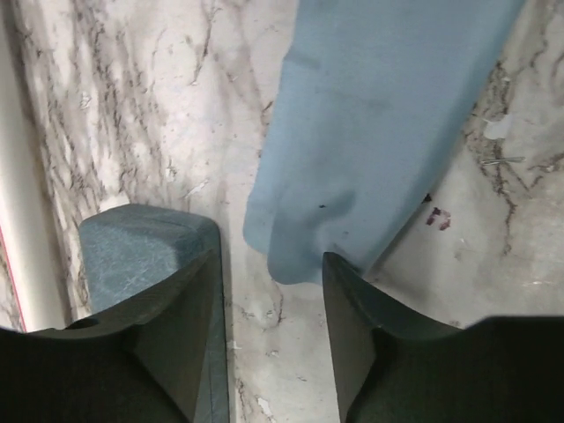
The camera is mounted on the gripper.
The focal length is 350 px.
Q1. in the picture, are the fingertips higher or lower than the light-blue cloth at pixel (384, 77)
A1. lower

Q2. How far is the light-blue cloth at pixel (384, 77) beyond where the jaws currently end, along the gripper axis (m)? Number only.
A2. 0.035

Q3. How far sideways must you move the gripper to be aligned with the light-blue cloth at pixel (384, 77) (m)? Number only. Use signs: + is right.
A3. 0.042

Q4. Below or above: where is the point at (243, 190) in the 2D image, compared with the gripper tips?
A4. above

